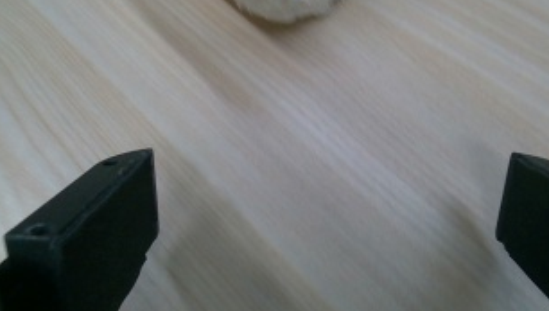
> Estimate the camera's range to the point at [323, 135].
11.6 centimetres.
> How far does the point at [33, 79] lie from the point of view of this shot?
12.7 centimetres.
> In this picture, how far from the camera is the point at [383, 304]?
9.9 centimetres.
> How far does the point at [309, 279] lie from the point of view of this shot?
10.2 centimetres.
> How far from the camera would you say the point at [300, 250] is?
10.4 centimetres.
